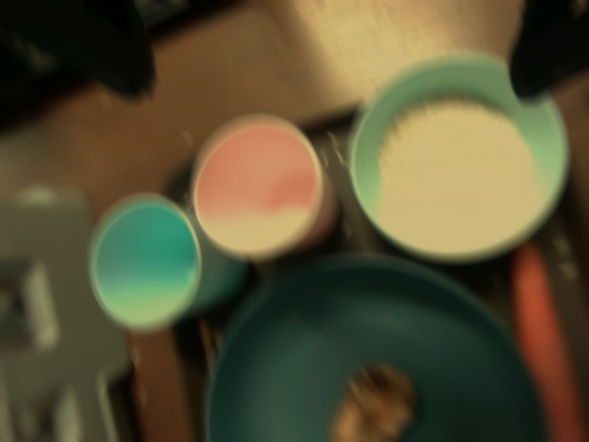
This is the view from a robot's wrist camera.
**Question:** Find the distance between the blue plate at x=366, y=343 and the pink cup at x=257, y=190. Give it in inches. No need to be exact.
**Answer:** 5 inches.

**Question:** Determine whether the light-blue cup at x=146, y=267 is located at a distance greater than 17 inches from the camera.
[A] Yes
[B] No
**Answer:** B

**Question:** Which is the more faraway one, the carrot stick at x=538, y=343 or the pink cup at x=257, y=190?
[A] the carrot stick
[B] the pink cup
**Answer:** B

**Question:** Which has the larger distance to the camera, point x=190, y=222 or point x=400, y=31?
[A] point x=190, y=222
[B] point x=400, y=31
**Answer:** B

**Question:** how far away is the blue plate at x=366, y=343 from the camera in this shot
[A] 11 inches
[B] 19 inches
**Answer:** A

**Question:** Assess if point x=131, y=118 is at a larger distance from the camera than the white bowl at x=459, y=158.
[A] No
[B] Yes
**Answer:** B

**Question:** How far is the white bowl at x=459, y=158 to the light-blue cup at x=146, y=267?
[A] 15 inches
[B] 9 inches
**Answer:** B

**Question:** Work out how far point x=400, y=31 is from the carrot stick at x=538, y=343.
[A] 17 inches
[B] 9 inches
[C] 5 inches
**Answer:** B

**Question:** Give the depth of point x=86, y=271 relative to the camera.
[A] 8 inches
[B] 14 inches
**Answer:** B

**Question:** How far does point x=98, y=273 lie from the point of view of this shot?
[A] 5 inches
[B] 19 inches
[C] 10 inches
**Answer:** C

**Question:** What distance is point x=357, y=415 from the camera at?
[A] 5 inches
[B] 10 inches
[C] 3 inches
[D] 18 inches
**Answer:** B

